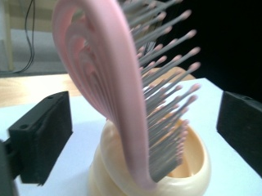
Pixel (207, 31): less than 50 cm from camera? nope
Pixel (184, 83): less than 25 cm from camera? nope
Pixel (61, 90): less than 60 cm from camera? yep
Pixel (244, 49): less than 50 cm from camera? nope
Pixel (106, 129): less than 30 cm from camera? yep
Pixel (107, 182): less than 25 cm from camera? yep
